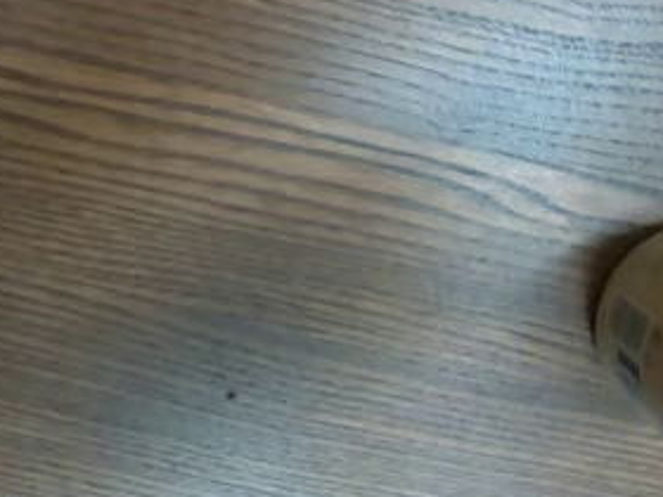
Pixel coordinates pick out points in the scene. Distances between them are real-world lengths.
Measure pixel (640,256) to pixel (301,481), straight line. Roughly is fine. Write numbers in words.
Answer: Fourteen centimetres.
How far does pixel (119,339) lie from the point of view of this shot? Roughly is fine. Write numbers in words.
Answer: Twenty-six centimetres.
What is the direct line distance between pixel (365,223) and pixel (491,422)? Roughly is fine. Write numbers in words.
Answer: Eight centimetres.
I'd like the distance from the camera to pixel (301,481). Roughly is fine. Write numbers in words.
Answer: Twenty-seven centimetres.
How far is pixel (543,69) located from pixel (425,209)? Roughly is fine. Write numbers in words.
Answer: Six centimetres.
Quick one: depth of pixel (365,223)? Roughly is fine. Write numbers in words.
Answer: Twenty-five centimetres.
